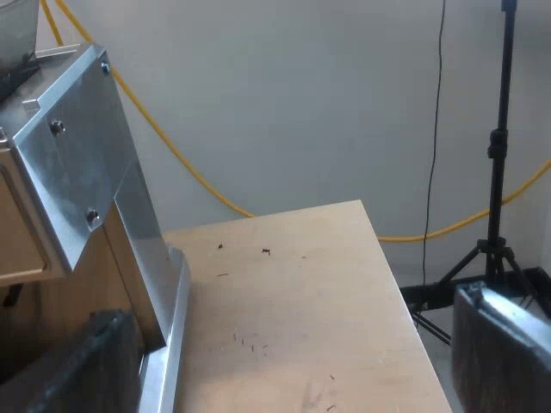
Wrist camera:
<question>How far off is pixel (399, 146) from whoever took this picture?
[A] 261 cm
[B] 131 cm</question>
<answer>B</answer>
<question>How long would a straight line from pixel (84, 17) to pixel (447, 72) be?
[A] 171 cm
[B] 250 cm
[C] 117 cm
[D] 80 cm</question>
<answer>D</answer>
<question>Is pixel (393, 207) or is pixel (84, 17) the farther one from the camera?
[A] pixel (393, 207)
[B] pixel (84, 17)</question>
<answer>A</answer>
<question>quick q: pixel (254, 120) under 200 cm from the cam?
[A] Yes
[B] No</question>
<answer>A</answer>
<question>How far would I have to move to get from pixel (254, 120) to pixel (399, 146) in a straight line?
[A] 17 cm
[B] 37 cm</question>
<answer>B</answer>
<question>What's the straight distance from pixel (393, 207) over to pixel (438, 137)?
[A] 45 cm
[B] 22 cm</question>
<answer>B</answer>
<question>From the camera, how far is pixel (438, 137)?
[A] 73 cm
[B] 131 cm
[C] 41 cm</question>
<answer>B</answer>
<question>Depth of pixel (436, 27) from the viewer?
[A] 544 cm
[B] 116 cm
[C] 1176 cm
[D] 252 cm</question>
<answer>B</answer>
